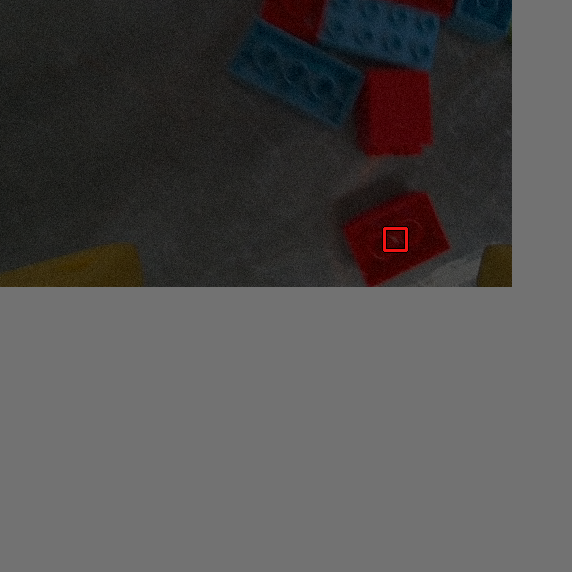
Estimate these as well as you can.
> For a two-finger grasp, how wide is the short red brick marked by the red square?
0.047 m
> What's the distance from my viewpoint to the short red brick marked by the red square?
0.213 m
